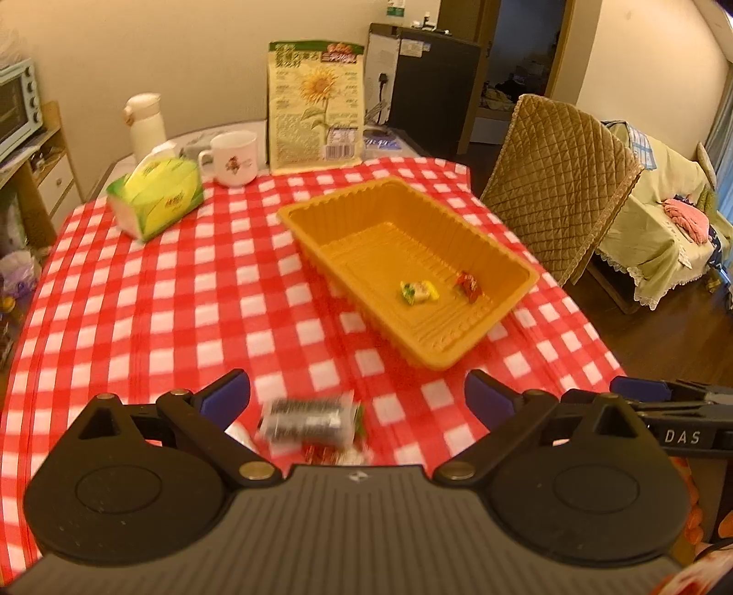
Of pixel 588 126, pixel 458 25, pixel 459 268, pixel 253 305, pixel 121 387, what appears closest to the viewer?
pixel 121 387

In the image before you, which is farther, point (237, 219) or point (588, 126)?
point (588, 126)

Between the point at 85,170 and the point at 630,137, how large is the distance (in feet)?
8.90

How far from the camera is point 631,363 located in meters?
1.33

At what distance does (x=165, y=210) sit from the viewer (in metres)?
0.45

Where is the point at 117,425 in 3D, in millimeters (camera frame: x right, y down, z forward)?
(-61, 35, 67)

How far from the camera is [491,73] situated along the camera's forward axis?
10.169 ft

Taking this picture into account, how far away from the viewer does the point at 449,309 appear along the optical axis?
0.42 m

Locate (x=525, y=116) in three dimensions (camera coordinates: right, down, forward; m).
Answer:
(0.499, -0.515, 0.834)

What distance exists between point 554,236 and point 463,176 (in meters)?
0.36

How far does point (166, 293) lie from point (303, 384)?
21.7 cm

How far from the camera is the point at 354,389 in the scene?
1.068 feet

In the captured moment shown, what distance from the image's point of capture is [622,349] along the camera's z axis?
1395 millimetres

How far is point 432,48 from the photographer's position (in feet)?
2.80

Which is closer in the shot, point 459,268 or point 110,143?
point 459,268

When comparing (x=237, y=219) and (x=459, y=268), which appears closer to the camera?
(x=459, y=268)

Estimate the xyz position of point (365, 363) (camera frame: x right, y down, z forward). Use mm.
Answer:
(8, 76, 346)

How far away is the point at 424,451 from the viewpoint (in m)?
0.29

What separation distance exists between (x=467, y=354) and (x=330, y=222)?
25.0cm

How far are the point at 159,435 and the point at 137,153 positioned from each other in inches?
23.63

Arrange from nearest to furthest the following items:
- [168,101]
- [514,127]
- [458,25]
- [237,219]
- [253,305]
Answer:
[253,305] < [237,219] < [514,127] < [168,101] < [458,25]

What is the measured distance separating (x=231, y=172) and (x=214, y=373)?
0.37m

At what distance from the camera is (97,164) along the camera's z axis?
102.0 cm
